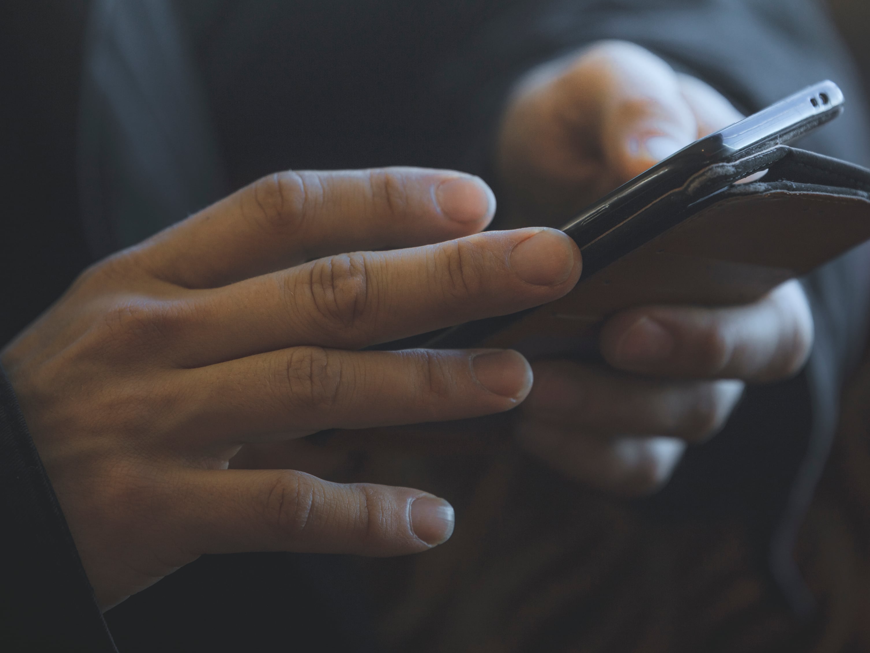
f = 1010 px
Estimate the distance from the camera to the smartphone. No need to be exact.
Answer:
225 mm.
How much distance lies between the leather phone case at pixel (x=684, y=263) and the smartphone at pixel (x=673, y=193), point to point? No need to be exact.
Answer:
44 mm.
